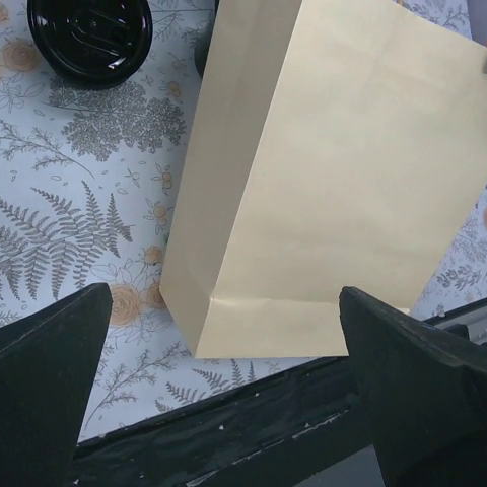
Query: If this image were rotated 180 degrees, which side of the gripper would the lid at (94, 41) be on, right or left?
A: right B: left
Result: A
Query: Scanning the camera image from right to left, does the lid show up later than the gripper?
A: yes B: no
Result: A
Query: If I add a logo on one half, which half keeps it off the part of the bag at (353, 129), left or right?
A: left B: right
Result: A
